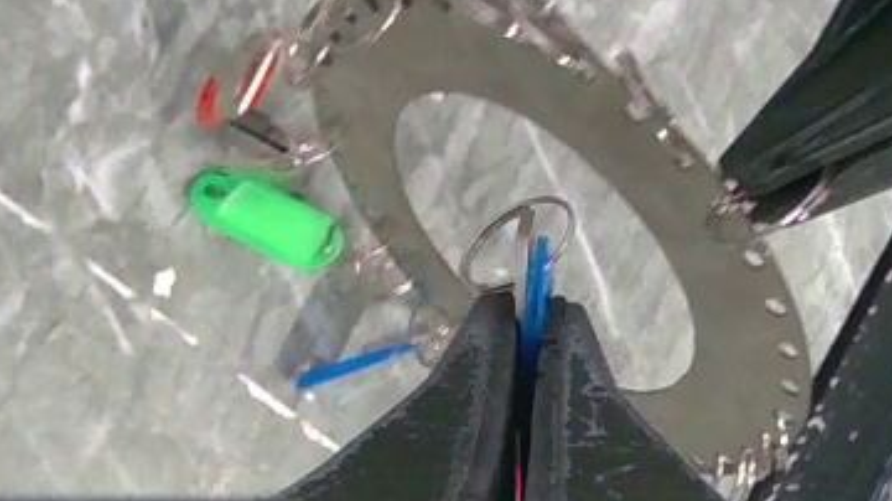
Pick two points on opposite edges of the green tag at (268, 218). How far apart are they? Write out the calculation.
Real size ≈ 5.1 cm
Endpoints: (193, 179), (340, 256)
Size in the image = sqrt((340 - 193)^2 + (256 - 179)^2) = 166 px
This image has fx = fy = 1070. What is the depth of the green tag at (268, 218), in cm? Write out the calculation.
Distance = focal length * real size / size in the image = 1070 * 5.1 / 166 = 32.9 cm
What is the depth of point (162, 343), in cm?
32.5
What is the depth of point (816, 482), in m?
0.49
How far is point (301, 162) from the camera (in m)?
0.35
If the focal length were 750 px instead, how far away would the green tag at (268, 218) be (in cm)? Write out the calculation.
Distance = focal length * real size / size in the image = 750 * 5.1 / 166 = 23.0 cm
